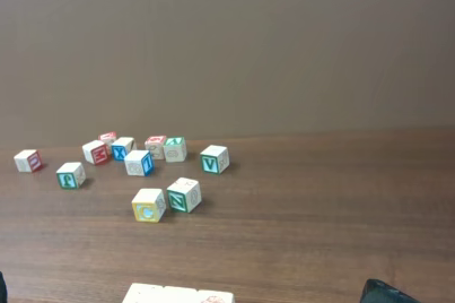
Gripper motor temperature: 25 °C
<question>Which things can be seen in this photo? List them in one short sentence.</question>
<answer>Letter blocks, a brown wooden surface, a plain wall and the dark tips of a gripper are in view.</answer>
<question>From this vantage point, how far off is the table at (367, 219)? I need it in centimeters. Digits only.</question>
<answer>38.4</answer>
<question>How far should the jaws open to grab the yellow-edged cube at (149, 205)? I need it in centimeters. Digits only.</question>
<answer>4.1</answer>
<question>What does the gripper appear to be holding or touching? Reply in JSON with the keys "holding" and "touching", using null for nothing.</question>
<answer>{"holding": null, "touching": null}</answer>
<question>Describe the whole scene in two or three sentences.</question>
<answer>A group of white cubes with coloured letters and edges is scattered over the left side of a brown wood-grain surface. A plain greyish-brown wall stands behind it. More white blocks are partly visible at the bottom edge, and dark gripper parts show in the lower corners.</answer>
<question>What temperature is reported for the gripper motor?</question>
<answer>25 °C</answer>
